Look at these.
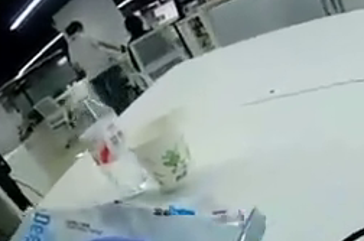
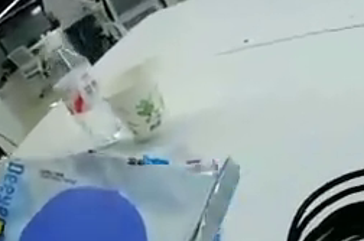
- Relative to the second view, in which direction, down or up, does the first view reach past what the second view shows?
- Up.
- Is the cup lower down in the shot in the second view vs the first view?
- No.
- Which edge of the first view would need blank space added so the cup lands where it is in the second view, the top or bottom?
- Bottom.
